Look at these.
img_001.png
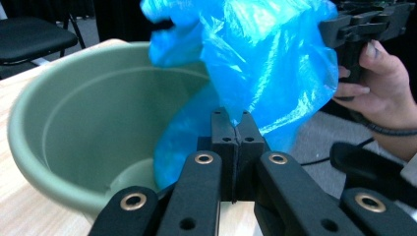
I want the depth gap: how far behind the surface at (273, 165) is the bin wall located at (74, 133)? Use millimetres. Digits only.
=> 150
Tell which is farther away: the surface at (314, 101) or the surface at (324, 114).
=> surface at (324, 114)
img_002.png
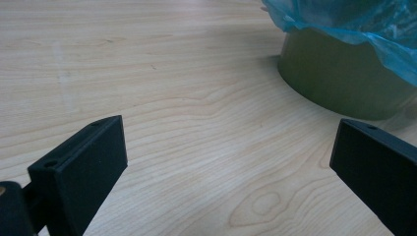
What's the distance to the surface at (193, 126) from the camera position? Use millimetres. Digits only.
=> 196
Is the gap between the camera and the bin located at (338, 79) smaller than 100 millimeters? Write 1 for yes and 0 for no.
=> 0
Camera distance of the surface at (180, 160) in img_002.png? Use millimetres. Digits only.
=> 166
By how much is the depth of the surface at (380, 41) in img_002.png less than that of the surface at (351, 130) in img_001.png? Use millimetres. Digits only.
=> 1259
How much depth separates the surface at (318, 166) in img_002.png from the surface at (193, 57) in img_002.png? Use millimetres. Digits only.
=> 111
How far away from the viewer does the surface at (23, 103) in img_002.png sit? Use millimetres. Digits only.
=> 184
